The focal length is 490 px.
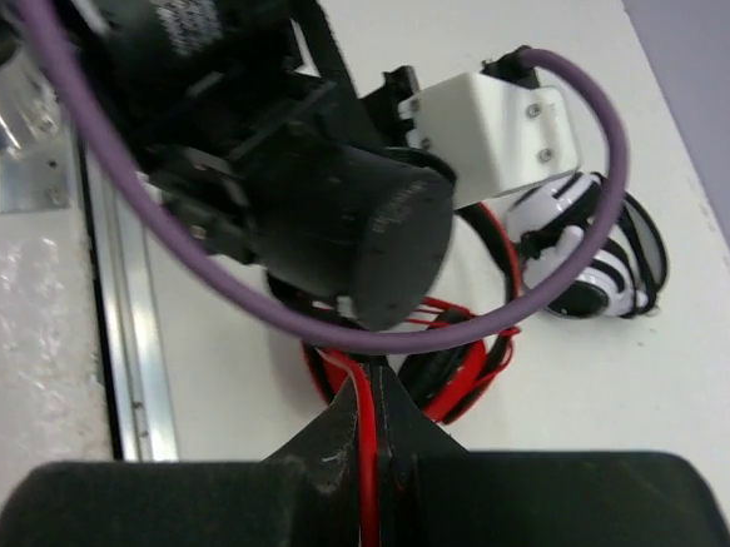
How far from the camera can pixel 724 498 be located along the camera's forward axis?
1.685 feet

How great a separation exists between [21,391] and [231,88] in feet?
1.053

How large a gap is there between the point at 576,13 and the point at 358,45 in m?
0.347

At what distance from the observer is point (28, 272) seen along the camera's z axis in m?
0.386

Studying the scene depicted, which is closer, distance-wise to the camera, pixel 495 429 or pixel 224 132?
pixel 224 132

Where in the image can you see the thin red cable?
[366, 480]

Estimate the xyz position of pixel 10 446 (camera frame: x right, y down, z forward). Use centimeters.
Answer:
(-25.2, 12.3, 34.8)

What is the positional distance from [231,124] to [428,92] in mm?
101

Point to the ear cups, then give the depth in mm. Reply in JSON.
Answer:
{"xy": [470, 356], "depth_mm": 337}

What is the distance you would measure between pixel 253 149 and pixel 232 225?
0.100 ft

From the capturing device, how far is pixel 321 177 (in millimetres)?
146

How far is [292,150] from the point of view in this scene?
6.12 inches

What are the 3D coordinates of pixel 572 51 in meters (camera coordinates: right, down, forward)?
(0.280, -0.298, 0.657)

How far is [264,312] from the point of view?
142 mm

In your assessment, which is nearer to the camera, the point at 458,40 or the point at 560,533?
the point at 560,533

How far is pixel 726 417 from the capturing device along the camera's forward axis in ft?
1.799

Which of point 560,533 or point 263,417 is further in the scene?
point 263,417

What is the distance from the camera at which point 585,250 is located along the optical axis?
15.9cm

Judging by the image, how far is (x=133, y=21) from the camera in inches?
5.15
